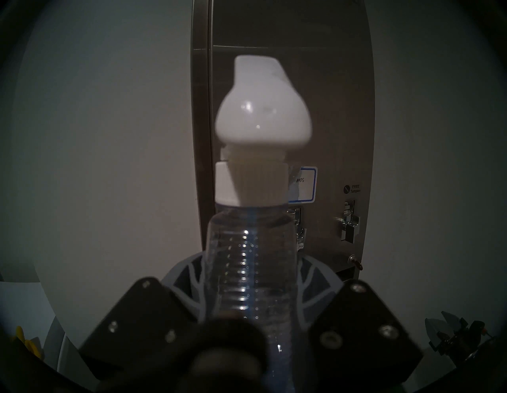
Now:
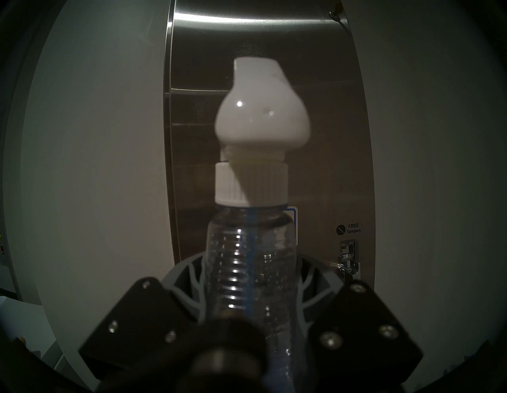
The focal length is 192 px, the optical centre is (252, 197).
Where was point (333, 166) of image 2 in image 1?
[345, 135]
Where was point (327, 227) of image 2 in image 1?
[337, 187]
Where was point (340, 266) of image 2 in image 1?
[342, 221]
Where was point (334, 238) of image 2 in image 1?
[341, 197]
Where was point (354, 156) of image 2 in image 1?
[361, 128]
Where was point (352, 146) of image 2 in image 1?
[360, 118]
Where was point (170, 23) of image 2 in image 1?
out of view
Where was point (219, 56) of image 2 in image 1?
[258, 17]
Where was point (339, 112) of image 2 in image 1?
[354, 87]
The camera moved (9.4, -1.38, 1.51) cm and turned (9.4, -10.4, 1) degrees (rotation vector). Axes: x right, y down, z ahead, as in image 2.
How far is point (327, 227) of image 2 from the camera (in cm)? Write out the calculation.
In image 1: (337, 187)
Lens distortion: small
Without the rotation = (337, 187) rotated by (-9.4, 10.4, -1) degrees = (384, 217)
Disparity in x = 384 - 327 = 57 px
Pixels from centre = 384 - 252 = 132 px
Depth = (focal length · move right - pixels from centre · move ahead) / disparity = (192 · 9.4 - 132 · 1.51) / 57 = (1804.8 - 199.32) / 57 = 1605.48 / 57 = 28.2 cm
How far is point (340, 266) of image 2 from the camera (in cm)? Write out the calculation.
In image 1: (342, 221)
Lens distortion: small
Without the rotation = (342, 221) rotated by (-9.4, 10.4, -1) degrees = (394, 257)
Disparity in x = 394 - 340 = 54 px
Pixels from centre = 394 - 252 = 142 px
Depth = (focal length · move right - pixels from centre · move ahead) / disparity = (192 · 9.4 - 142 · 1.51) / 54 = (1804.8 - 214.42) / 54 = 1590.38 / 54 = 29.5 cm
